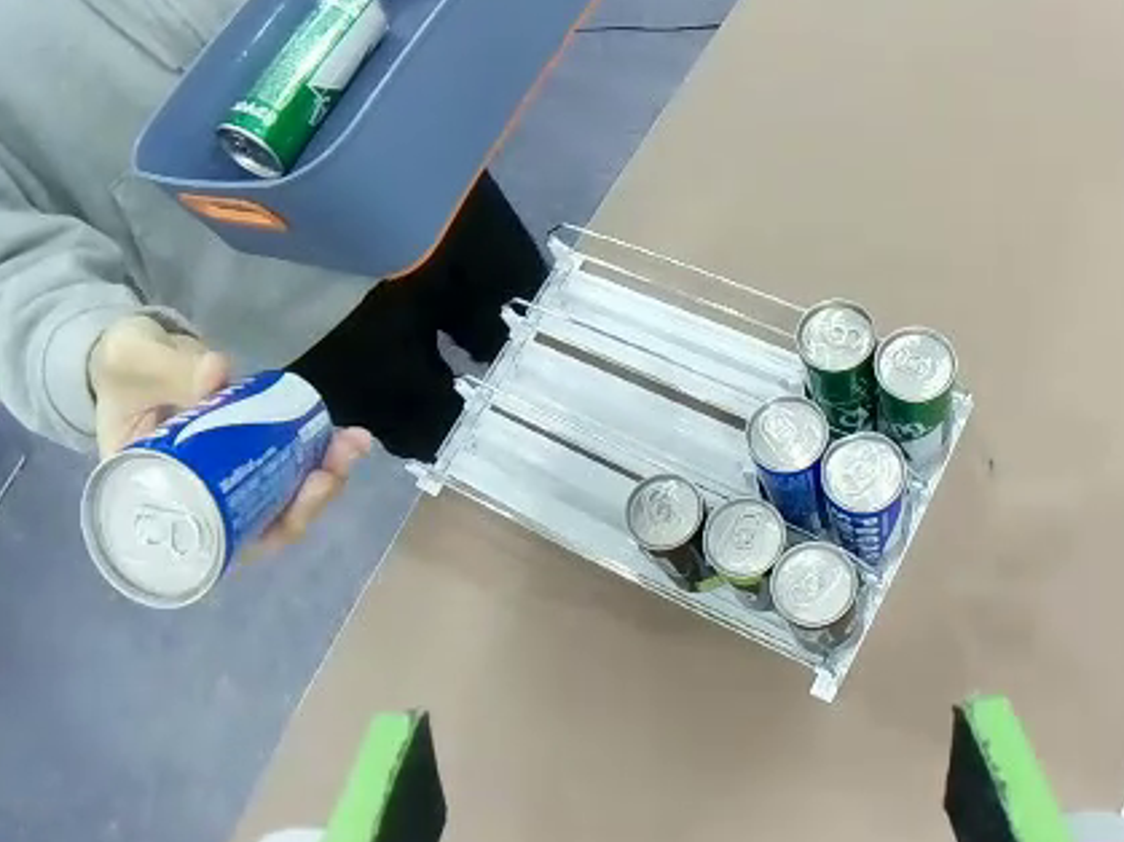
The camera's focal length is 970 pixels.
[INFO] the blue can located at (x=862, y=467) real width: 0.05 m
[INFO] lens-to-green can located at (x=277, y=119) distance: 0.53 m
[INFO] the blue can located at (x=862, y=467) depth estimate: 0.57 m
